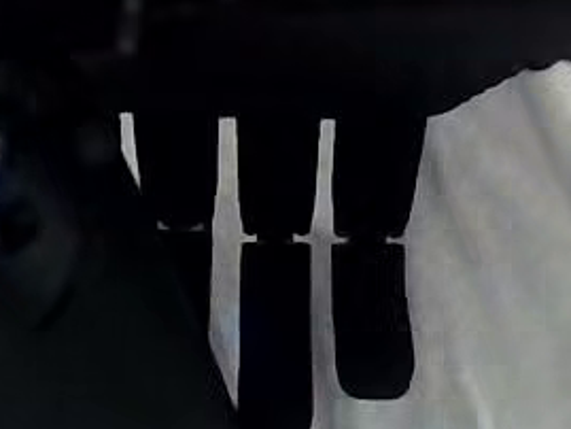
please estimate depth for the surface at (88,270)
around 5.5cm
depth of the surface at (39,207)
around 5.1cm
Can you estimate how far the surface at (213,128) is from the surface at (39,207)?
around 8.2cm
